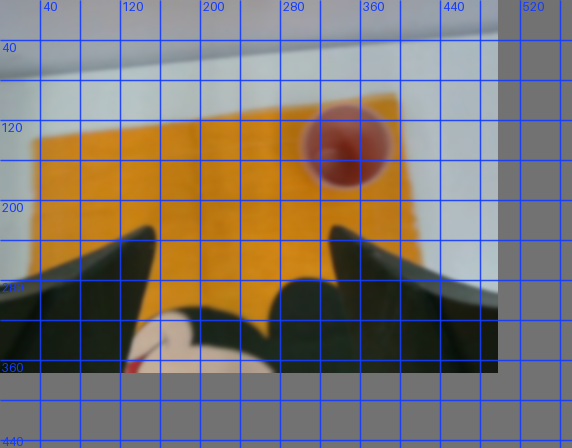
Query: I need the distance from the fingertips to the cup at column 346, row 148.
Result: Around 30.2 centimetres
